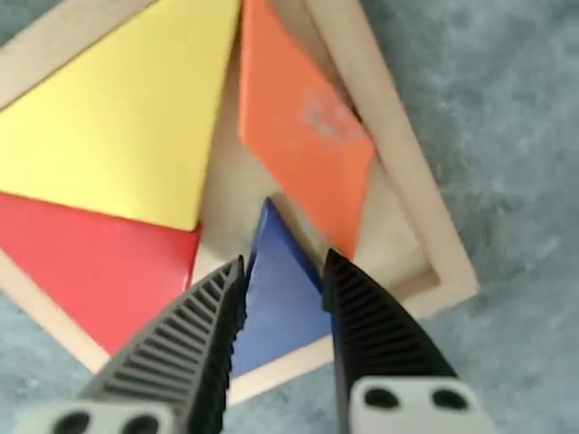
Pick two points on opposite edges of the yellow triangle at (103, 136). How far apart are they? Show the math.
True size: about 4.7 cm
Opposite edges: (89, 209), (128, 21)
Size in the image = sqrt((128 - 89)^2 + (209 - 21)^2) = 192 px
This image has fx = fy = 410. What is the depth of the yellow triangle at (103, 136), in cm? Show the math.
Distance from the camera = focal length * true size / size in the image = 410 * 4.7 / 192 = 10.0 cm
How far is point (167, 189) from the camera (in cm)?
10.5
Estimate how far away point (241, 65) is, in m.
0.100
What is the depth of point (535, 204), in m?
0.121
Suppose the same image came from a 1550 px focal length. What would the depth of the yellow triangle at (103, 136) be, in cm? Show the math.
Distance from the camera = focal length * true size / size in the image = 1550 * 4.7 / 192 = 37.9 cm
